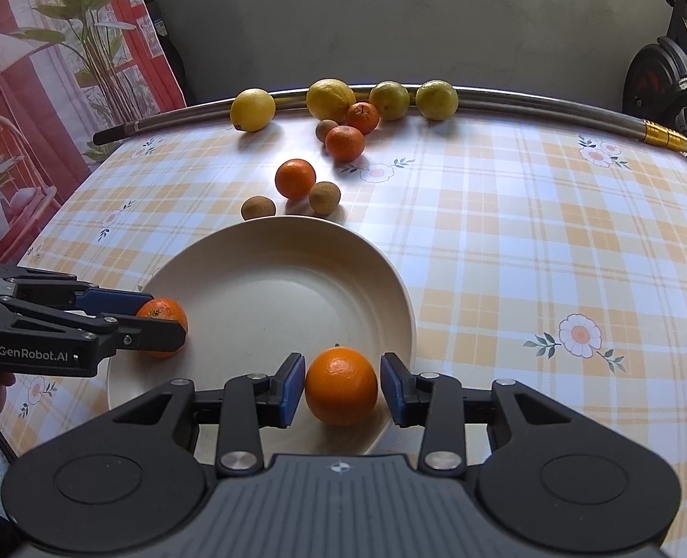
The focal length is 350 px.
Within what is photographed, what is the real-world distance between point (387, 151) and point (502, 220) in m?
0.140

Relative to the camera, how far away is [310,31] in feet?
3.786

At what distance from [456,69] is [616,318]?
1.301m

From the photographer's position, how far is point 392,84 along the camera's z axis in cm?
34.2

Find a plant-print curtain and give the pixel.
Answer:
(41, 84)

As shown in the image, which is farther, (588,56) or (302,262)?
(588,56)

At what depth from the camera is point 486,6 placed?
878 millimetres

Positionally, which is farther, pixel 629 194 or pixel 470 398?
pixel 629 194

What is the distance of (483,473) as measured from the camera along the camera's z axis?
0.168ft

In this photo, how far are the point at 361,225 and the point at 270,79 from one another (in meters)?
1.459

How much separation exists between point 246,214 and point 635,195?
358mm

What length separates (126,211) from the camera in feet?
1.168

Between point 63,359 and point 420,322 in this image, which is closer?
point 63,359

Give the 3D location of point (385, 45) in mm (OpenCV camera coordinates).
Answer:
(166, -917, 1137)

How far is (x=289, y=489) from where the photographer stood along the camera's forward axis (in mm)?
49

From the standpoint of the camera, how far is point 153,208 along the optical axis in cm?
34.4

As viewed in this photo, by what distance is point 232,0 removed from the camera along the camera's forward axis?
3.527 feet

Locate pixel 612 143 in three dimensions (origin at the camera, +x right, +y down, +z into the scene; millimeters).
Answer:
(310, -155, 288)
